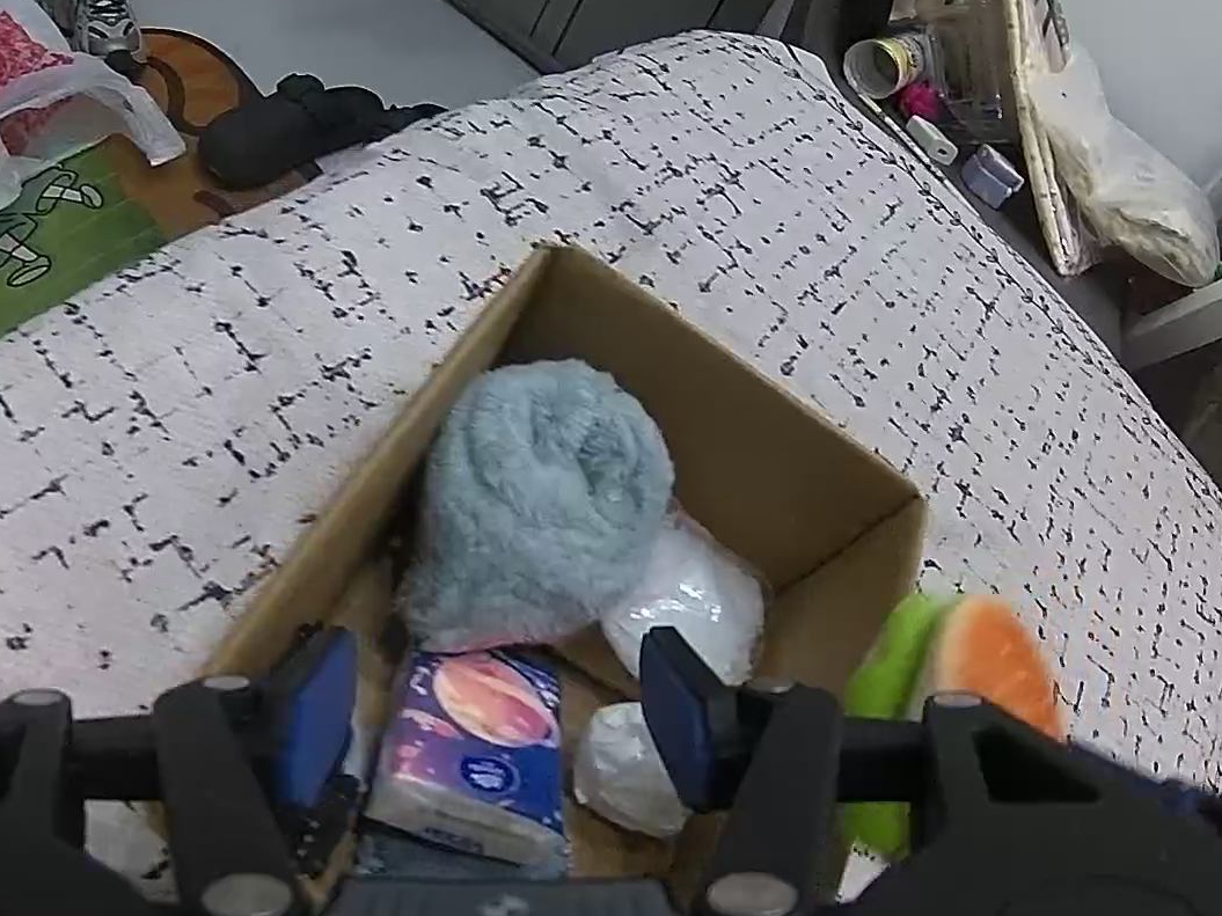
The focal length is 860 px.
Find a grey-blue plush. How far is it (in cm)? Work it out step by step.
Position in the image: (546, 490)
Edges: (514, 642), (574, 360)
Size in pixels = √((574 − 514)² + (642 − 360)²) = 288 px
Real size ≈ 8.8 cm
Distance from the camera = focal length × real size / size in pixels = 860 × 8.8 / 288 = 26.3 cm
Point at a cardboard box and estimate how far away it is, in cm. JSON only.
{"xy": [829, 522], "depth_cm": 28.5}
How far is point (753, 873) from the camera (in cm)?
6.3
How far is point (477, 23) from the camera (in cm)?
140.7
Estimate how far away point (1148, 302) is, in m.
0.725
